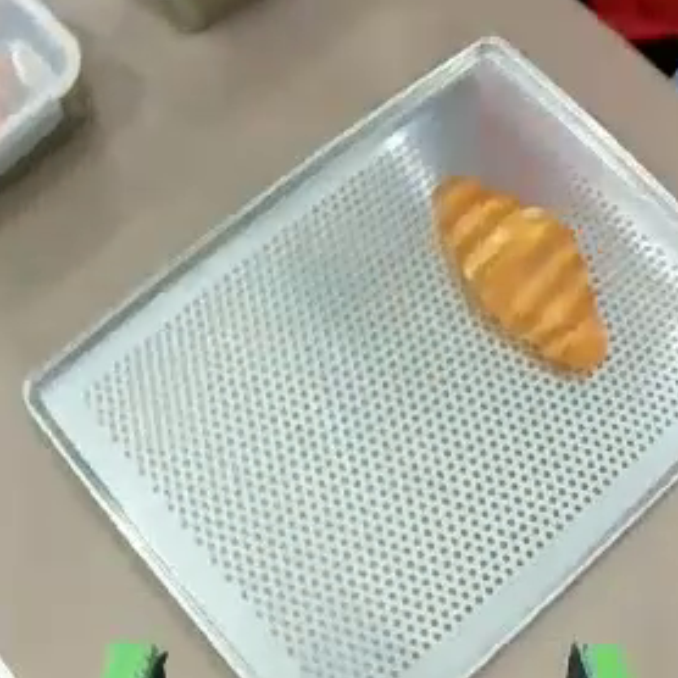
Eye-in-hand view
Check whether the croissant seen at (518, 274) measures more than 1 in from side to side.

Yes.

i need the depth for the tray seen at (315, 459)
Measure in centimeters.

Close to 52.5 cm.

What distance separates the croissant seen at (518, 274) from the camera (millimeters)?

I'd estimate 507 mm.

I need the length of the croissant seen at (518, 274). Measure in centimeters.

14.6 cm or so.

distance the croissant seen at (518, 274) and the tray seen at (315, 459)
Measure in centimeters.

About 16.2 cm.

